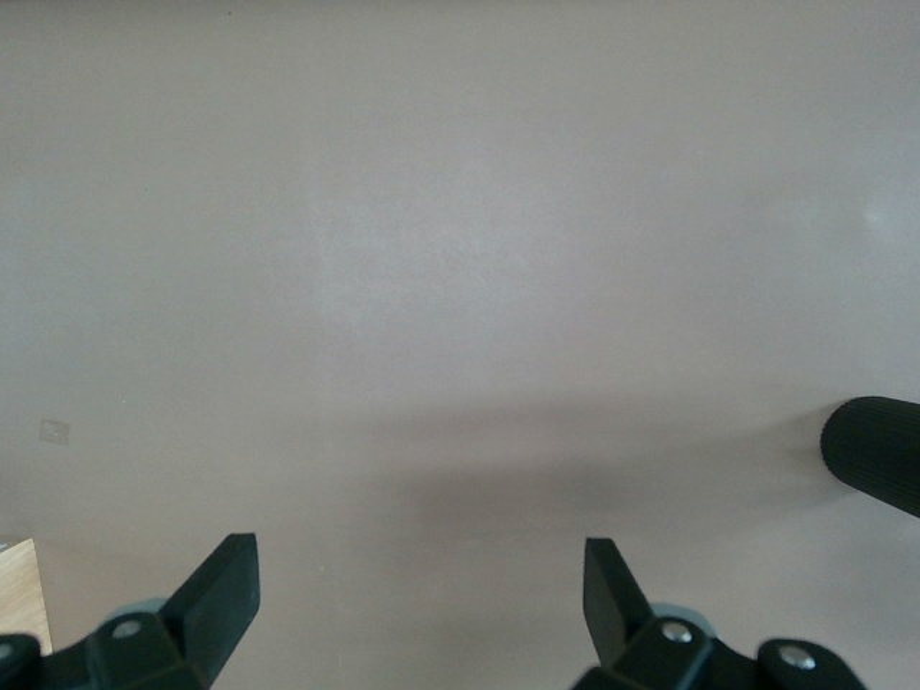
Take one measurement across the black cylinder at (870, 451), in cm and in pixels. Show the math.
True size ≈ 9.5 cm
Edges: (870, 397), (870, 495)
Apparent size = 495 - 397 = 98 px
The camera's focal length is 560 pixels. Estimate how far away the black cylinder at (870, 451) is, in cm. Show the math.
Distance = focal length * true size / apparent size = 560 * 9.5 / 98 = 54.3 cm
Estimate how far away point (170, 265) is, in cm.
55.1
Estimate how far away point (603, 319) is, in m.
0.55
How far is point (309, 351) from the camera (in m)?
0.56
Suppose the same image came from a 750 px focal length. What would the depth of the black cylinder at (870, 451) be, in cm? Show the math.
Distance = focal length * true size / apparent size = 750 * 9.5 / 98 = 72.7 cm
